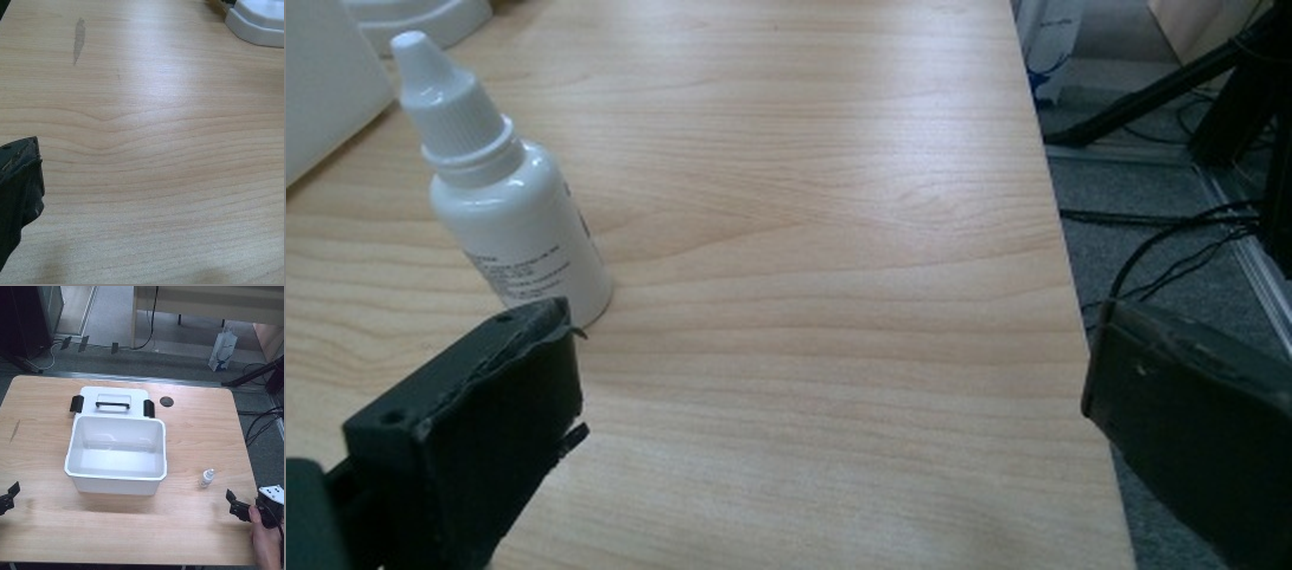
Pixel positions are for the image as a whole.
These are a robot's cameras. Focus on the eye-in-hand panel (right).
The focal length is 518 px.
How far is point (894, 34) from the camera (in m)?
0.271
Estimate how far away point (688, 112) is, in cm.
23.3
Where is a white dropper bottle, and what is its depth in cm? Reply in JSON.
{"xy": [512, 196], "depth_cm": 12.0}
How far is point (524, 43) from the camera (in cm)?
29.2
